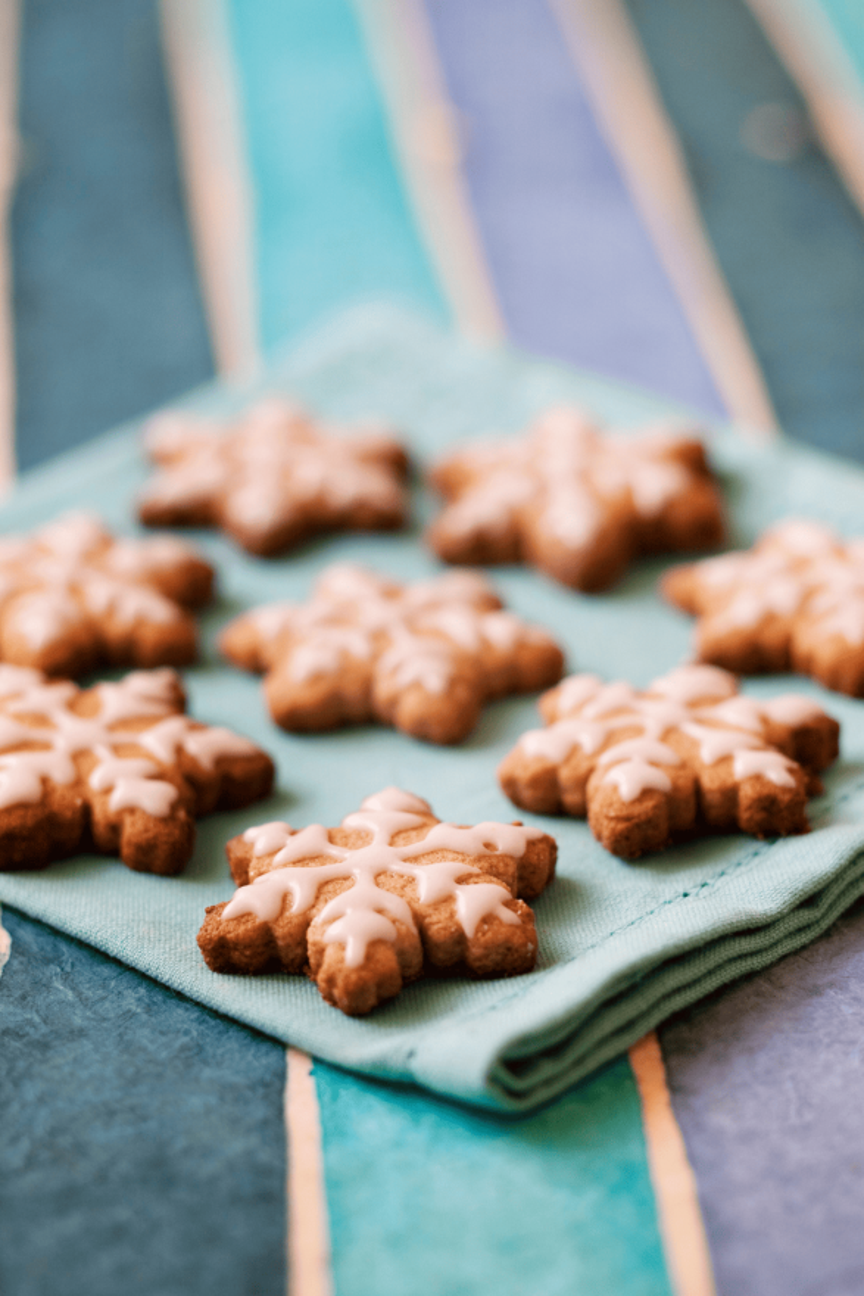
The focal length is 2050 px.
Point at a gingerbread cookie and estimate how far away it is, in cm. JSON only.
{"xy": [379, 900], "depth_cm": 35.8}
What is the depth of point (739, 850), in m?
0.387
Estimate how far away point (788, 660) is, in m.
0.443
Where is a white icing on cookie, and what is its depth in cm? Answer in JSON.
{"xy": [370, 865], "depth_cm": 36.8}
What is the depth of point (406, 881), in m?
0.365
